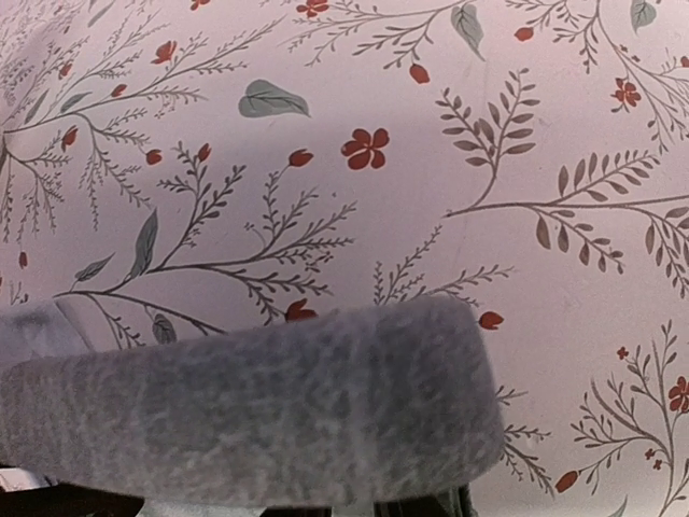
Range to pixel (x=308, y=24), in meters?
0.138 meters

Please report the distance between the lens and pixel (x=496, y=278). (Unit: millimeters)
105 millimeters

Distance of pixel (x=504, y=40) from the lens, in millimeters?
118 millimeters

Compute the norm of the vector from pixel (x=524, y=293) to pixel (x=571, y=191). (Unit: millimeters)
38 millimeters

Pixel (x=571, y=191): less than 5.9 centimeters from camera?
nope

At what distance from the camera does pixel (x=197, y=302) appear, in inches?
4.8 inches

